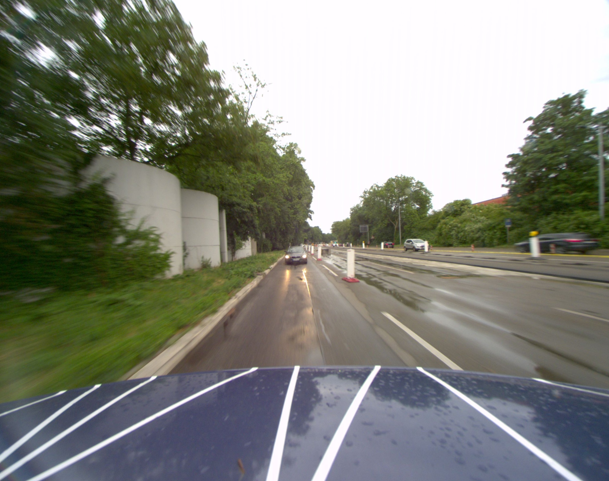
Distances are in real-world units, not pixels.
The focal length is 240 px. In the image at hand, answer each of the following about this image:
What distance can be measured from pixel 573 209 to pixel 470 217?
16.0 meters

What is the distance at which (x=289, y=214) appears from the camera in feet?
171

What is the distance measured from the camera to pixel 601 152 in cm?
2313

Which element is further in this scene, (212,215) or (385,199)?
(385,199)

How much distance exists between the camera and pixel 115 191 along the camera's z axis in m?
7.69

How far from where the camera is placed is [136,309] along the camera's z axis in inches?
204

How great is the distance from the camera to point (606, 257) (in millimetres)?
13504

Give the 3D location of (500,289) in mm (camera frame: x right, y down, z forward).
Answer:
(5966, 1497, 7452)

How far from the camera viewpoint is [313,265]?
17091mm

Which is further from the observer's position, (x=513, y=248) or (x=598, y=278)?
(x=513, y=248)

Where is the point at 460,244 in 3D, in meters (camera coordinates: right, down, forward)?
(23.34, 0.71, 36.70)

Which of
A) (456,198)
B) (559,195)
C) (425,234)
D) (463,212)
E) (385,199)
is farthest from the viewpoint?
(385,199)

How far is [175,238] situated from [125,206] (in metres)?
2.32

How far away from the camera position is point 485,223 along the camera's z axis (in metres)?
31.1

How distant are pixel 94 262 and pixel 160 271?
197cm

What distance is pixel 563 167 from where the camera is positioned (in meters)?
23.7

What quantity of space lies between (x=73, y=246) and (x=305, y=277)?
8.48m

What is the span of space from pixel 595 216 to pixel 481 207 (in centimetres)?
1994

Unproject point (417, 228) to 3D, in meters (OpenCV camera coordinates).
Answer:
(24.74, -2.52, 53.62)

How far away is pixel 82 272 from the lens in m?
7.07

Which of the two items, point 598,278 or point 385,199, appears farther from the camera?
point 385,199

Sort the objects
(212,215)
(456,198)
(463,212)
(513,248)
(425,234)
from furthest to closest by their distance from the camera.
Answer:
(425,234) → (456,198) → (463,212) → (513,248) → (212,215)

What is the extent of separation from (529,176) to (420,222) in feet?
106
